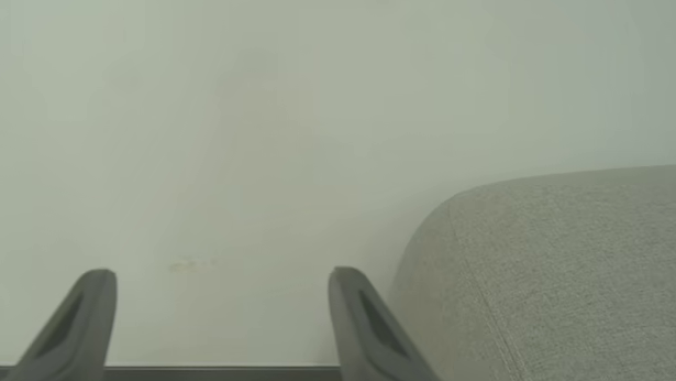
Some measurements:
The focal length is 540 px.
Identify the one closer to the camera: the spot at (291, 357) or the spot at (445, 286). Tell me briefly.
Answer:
Going with the spot at (445, 286).
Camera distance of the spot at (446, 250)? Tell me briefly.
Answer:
Looks like 0.435 m.
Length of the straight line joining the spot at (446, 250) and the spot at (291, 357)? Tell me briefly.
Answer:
Looks like 0.320 m.
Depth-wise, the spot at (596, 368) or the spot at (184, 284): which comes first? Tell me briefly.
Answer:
The closer one is the spot at (596, 368).
